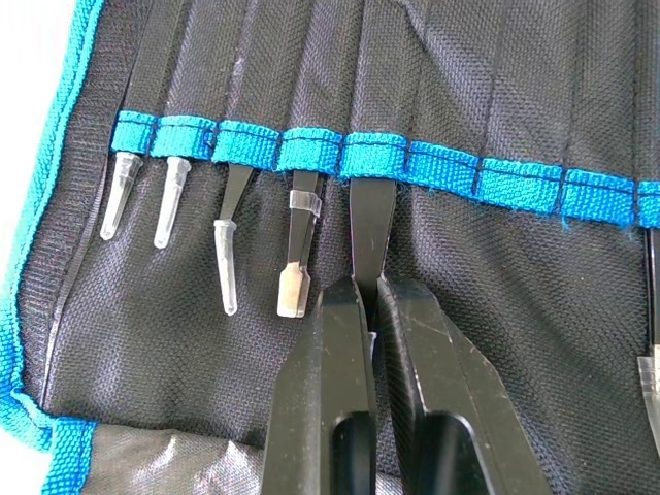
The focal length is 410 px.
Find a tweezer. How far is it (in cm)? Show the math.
Pixel: (368, 232)
Endpoints: (372, 178), (372, 322)
Apparent span = 322 - 178 = 144 px
Actual span ≈ 3.6 cm
Depth = focal length · actual span / apparent span = 410 · 3.6 / 144 = 10.2 cm
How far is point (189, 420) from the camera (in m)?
0.101
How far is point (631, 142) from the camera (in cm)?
10.0
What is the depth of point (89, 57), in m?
0.118
